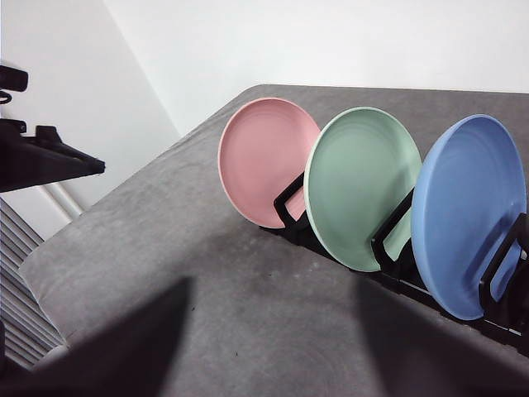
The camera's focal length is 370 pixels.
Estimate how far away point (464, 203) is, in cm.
39.2
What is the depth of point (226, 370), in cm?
44.7
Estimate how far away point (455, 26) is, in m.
0.665
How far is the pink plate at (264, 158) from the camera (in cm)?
58.2
